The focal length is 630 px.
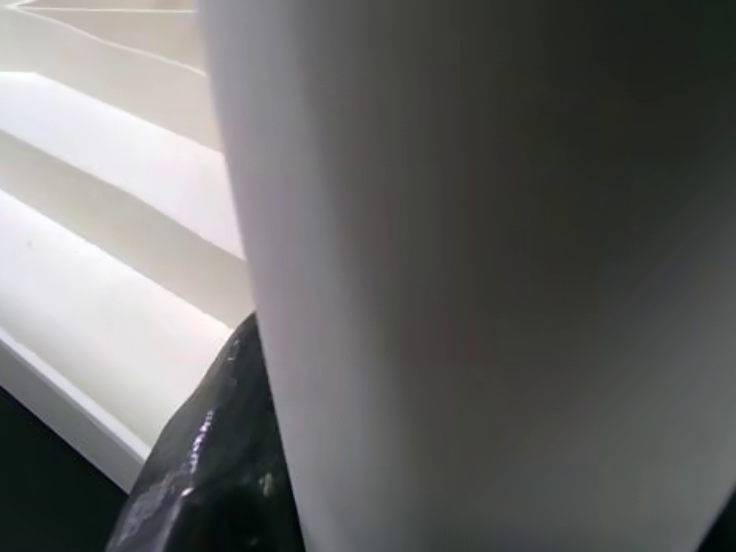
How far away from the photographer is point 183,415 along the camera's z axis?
0.065 meters

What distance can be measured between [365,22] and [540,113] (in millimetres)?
14

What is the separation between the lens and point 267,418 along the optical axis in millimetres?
64

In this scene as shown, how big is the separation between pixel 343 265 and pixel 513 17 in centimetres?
2.4

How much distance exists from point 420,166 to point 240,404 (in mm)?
33

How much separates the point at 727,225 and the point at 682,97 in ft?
0.040

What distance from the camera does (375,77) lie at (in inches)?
1.75

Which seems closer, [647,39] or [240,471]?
[647,39]

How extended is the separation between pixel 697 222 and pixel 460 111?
0.021 m

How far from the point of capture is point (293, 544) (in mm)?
64

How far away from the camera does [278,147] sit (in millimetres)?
52

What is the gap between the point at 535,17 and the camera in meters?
0.039

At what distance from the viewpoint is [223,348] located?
0.072 m

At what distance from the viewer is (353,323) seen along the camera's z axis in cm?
5.5

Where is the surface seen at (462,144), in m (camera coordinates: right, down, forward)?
(0.007, -0.010, 0.044)

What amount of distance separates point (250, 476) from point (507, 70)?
4.3 cm

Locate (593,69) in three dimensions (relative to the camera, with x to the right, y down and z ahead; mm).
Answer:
(15, -14, 40)

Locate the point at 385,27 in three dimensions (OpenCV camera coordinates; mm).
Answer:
(1, -17, 43)

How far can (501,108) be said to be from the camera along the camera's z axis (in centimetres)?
4.2
